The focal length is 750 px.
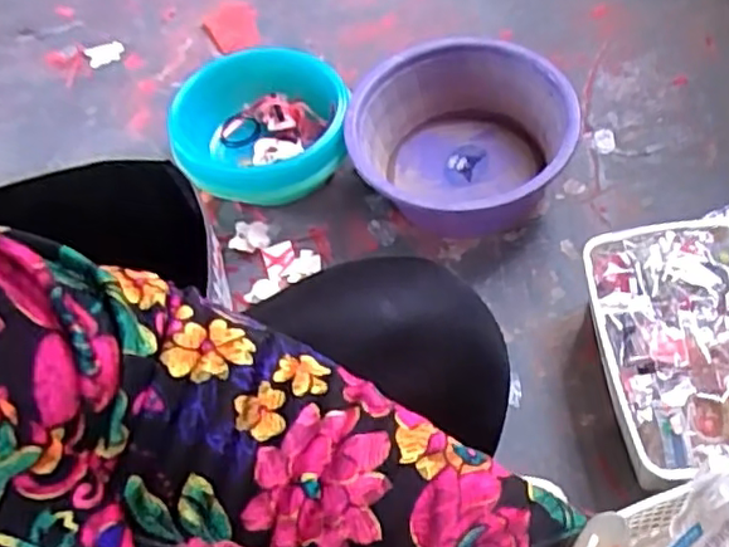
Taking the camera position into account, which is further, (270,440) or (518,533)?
(270,440)

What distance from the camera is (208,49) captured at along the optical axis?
4.416ft

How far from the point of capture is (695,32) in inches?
44.31

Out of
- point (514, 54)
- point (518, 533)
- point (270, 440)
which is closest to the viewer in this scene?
point (518, 533)

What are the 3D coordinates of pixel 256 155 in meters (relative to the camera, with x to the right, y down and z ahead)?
(-0.143, -0.163, 1.116)

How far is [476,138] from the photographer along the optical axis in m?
1.08

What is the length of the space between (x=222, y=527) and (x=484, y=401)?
0.647 ft

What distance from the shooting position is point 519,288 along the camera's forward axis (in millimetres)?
939

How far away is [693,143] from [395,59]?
432 millimetres

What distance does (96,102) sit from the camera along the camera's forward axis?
130.0cm

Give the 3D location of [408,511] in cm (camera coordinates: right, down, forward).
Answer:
(1.8, 9.1, 27.7)

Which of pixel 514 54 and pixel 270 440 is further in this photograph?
pixel 514 54

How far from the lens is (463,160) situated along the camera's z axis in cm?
106.3

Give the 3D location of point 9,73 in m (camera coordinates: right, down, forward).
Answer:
(-0.579, -0.328, 1.407)

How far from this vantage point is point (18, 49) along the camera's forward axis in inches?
56.52

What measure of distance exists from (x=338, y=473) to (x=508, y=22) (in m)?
1.09

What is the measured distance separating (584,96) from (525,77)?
143mm

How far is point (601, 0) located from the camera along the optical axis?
4.008 feet

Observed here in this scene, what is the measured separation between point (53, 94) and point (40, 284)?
116.8cm

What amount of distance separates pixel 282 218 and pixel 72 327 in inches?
30.57

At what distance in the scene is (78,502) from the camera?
268mm

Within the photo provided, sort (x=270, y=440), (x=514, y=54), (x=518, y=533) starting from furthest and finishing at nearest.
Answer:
(x=514, y=54) → (x=270, y=440) → (x=518, y=533)
